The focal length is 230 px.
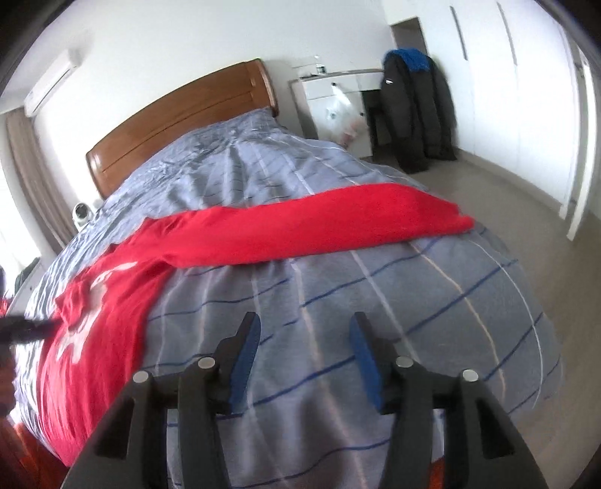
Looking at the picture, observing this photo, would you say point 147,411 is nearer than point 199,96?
Yes

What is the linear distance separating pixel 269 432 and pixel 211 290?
0.152 metres

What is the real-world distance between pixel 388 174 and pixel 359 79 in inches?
63.50

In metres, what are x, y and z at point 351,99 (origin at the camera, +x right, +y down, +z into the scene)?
(0.364, -1.172, 1.406)

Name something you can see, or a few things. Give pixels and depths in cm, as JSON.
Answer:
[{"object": "sweater", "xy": [113, 293], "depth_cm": 25.5}]

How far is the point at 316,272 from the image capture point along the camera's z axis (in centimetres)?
18.6

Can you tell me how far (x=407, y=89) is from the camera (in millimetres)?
1216

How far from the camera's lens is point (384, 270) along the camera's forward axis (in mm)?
161

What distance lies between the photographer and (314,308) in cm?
15.6

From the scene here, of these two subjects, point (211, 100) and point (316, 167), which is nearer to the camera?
point (316, 167)

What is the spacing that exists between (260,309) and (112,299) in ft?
0.792

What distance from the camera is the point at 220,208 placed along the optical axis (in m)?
0.335

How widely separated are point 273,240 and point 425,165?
1.759m

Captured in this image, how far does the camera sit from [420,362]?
10.3 cm

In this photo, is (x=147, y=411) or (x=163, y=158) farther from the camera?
(x=163, y=158)

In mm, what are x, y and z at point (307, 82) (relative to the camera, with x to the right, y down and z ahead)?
(31, -1228, 1288)

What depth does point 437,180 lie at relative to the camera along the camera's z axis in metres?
1.365

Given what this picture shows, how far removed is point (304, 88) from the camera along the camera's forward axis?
4.321 feet
